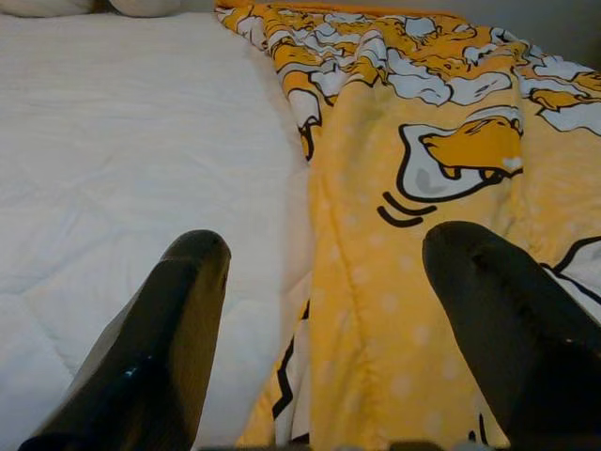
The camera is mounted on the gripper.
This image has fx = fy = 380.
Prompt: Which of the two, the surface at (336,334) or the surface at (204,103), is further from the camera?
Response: The surface at (204,103)

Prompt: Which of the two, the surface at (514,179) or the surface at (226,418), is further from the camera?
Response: The surface at (514,179)

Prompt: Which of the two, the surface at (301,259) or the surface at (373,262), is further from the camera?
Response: The surface at (301,259)

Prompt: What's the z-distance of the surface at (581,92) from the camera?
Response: 589 millimeters

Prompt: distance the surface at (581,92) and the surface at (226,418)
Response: 683 millimeters

